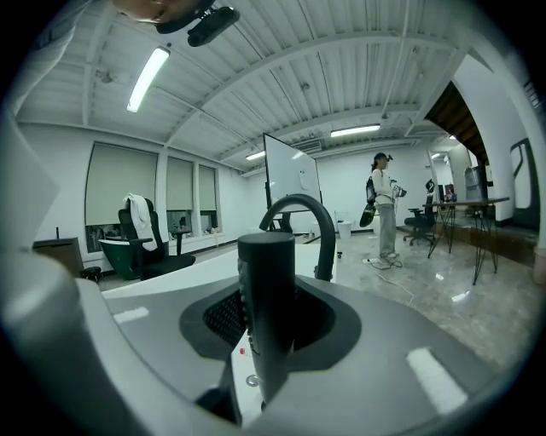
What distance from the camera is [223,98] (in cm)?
175.1

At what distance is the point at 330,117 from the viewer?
91.94 inches

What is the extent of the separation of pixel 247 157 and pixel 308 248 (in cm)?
346.5

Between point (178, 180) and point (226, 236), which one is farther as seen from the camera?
point (226, 236)

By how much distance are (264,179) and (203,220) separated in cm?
254.5

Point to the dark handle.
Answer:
(265,297)

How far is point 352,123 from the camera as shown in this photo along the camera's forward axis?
8.435 feet

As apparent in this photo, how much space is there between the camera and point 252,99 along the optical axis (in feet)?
6.21

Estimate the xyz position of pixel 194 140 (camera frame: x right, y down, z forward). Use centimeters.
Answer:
(-204.4, -189.9, 280.9)

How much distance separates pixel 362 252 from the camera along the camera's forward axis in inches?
80.41

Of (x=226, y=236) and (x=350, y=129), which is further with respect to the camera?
(x=226, y=236)

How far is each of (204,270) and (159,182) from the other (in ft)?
10.12

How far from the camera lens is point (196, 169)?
3.34 meters

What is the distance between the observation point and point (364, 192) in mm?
3391

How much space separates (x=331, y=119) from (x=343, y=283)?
3097 mm

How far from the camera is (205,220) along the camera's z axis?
3.87 meters

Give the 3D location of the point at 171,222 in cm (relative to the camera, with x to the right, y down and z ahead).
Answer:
(-263.2, 23.5, 285.1)
